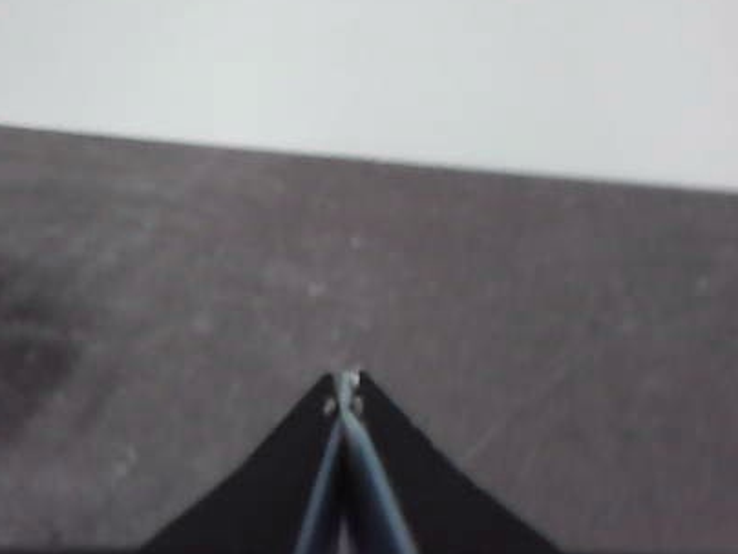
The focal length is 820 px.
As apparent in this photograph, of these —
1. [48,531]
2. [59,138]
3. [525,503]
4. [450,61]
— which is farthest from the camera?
[59,138]

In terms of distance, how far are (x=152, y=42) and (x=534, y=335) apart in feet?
1.584

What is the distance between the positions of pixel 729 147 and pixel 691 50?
0.327ft

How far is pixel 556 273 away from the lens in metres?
0.610

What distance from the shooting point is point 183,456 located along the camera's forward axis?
0.414 m

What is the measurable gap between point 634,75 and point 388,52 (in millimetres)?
224

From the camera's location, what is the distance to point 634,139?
2.528 ft

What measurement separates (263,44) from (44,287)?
0.338 meters

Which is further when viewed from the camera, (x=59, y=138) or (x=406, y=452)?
(x=59, y=138)

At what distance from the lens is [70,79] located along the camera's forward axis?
813 millimetres

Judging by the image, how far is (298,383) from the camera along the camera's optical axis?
473 mm

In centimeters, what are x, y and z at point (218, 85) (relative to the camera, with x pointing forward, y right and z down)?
(79.6, -14.8, -18.9)

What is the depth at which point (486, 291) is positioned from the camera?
57.9cm

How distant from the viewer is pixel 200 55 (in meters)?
0.784

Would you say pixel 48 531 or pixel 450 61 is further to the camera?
pixel 450 61

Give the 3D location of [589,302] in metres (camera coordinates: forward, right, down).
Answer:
(0.572, 0.151, 0.017)

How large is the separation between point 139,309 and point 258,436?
150 millimetres

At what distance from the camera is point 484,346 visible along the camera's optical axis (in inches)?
20.31

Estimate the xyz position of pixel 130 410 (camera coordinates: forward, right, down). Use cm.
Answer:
(44.2, -12.8, 7.1)

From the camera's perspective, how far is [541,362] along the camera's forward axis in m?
0.504

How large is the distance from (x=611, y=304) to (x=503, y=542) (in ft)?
1.676

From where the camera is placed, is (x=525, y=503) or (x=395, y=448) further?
(x=525, y=503)

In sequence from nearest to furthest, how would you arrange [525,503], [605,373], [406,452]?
[406,452]
[525,503]
[605,373]
